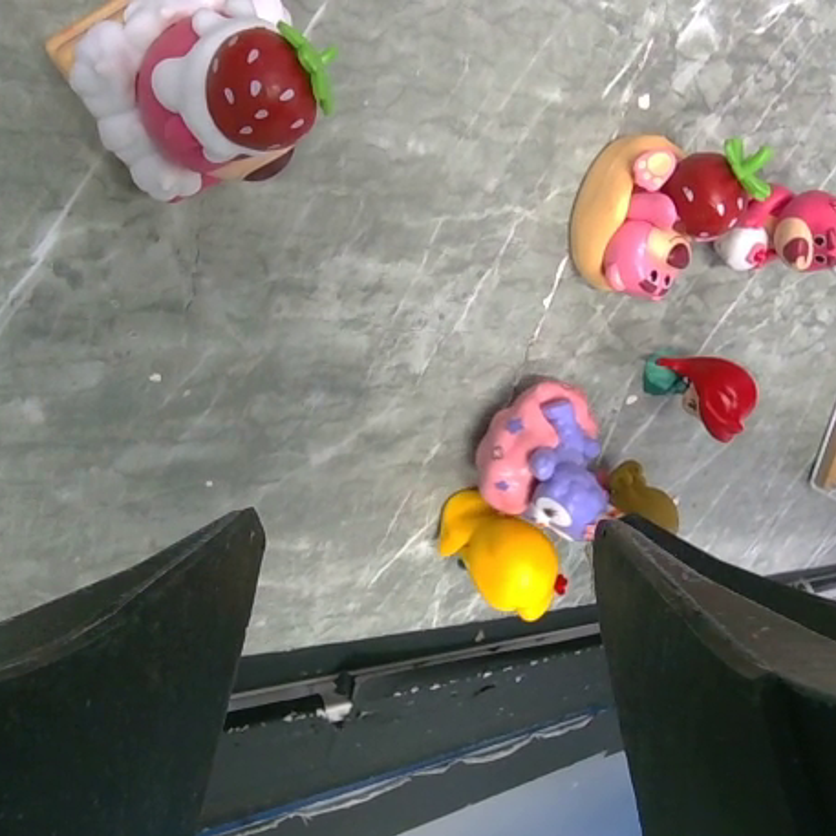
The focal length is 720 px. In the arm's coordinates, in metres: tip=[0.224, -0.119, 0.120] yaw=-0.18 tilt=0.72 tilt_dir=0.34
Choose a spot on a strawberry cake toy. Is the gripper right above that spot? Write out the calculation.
Strawberry cake toy: pixel (200, 92)
Where the gripper would land: (224, 350)
Gap right in the picture ≈ -0.015 m
Gap up in the picture ≈ 0.080 m
Picture right, in the arm's axes = (cos(yaw), sin(yaw)) = (cos(-0.18), sin(-0.18)) = (0.984, -0.179)
Picture up, in the arm's axes = (-sin(yaw), cos(yaw)) = (0.179, 0.984)
Move = gap right × picture right + gap up × picture up = -0.015 × (0.984, -0.179) + 0.080 × (0.179, 0.984) = (0.000, 0.081) m
New position = tip + move = (0.224, -0.119) + (0.000, 0.081) = (0.224, -0.038) m
Length of the move = √(0.000² + 0.081²) = 0.081 m
Lined up (within 0.02 m)? 0.081 ≥ 0.02, so no
